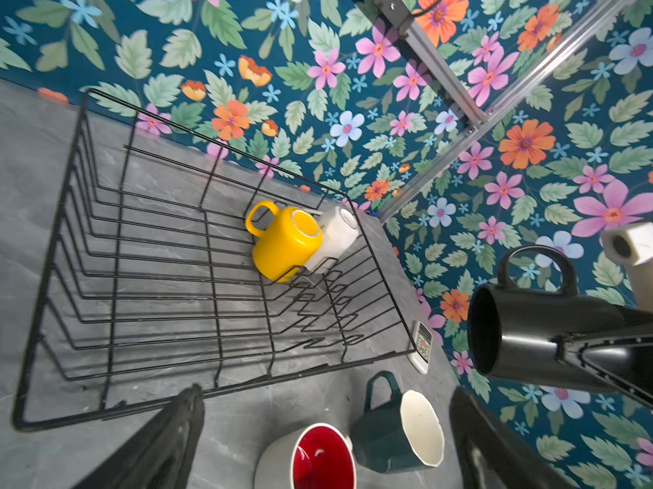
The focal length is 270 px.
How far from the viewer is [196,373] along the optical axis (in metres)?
0.328

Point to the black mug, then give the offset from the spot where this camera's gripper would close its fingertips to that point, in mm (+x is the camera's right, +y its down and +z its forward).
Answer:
[515, 326], offset (158, 13, 134)

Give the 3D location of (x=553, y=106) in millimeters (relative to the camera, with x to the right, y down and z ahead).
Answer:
(563, -319, 680)

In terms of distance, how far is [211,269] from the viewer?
40.8cm

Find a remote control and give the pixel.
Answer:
[422, 344]

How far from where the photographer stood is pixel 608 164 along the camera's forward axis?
1.949 ft

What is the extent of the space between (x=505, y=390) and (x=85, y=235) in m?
0.892

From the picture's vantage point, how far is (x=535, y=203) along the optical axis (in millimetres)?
680

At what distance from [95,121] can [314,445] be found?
554mm

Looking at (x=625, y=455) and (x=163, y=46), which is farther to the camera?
(x=625, y=455)

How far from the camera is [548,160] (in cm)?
67.2

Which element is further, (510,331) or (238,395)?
(238,395)

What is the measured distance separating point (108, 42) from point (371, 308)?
63.6cm

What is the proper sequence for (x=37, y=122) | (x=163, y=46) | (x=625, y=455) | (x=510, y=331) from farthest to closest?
(x=625, y=455)
(x=163, y=46)
(x=37, y=122)
(x=510, y=331)

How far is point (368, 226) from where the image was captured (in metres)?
0.867

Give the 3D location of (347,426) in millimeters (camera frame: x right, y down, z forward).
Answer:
(33, 264, 420)

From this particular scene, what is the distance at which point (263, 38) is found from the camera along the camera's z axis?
0.471 meters

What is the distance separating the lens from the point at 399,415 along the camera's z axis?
0.344 meters

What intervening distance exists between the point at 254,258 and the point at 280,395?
197 mm
